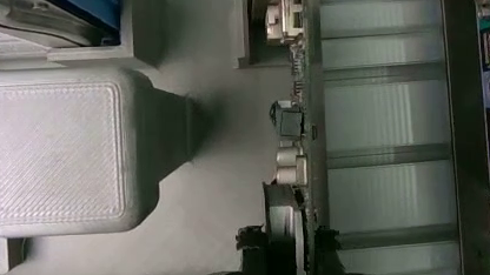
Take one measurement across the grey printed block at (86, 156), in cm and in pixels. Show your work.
True size ≈ 2.8 cm
Opposite edges: (83, 68), (89, 232)
Size in pixels = √((89 - 83)² + (232 - 68)²) = 164 px
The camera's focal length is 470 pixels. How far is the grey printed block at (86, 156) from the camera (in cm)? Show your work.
Depth = focal length × true size / size in pixels = 470 × 2.8 / 164 = 8.0 cm
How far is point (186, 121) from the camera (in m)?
0.203
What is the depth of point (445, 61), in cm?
21.2
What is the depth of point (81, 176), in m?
0.077
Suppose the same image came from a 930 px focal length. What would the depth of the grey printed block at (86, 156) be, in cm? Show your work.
Depth = focal length × true size / size in pixels = 930 × 2.8 / 164 = 15.9 cm
